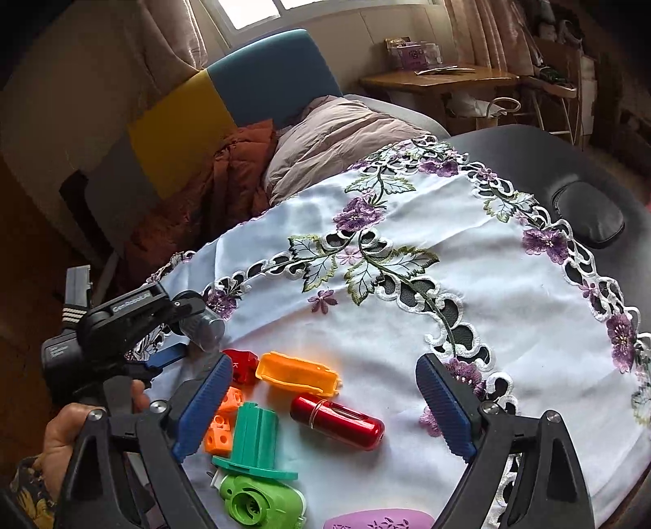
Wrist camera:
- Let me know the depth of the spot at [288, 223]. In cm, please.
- 34.5 cm
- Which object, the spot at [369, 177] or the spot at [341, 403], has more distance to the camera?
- The spot at [369, 177]
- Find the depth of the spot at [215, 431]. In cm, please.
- 17.9 cm
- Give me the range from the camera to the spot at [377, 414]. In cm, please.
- 16.9 cm
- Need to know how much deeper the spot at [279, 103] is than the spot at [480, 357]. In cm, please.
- 50.3 cm
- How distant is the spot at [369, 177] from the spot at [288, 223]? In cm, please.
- 13.8 cm
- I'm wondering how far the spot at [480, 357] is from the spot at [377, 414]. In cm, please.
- 9.1 cm
